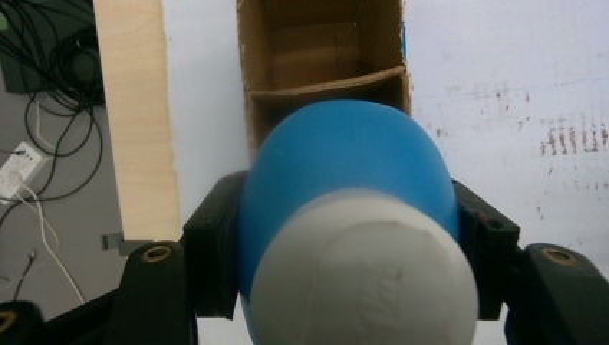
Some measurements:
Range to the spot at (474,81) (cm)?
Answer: about 34.2 centimeters
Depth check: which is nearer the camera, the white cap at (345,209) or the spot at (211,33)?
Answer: the white cap at (345,209)
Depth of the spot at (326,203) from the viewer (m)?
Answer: about 0.063 meters
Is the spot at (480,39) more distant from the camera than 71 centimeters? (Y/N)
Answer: N
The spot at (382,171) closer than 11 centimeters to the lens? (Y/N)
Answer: Y
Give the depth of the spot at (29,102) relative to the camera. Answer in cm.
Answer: about 105.0 centimeters
